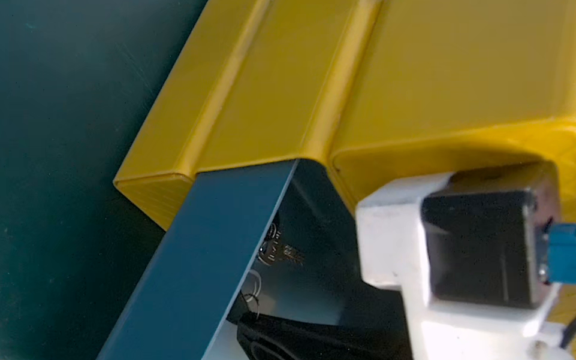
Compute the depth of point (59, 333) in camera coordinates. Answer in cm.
20.4 cm.

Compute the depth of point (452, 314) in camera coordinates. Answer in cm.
11.3 cm.

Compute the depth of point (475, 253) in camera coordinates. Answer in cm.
11.5 cm.

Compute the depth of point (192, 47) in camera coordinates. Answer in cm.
26.5 cm.

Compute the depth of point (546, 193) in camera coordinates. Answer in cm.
12.4 cm.

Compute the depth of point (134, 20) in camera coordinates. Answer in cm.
26.0 cm.

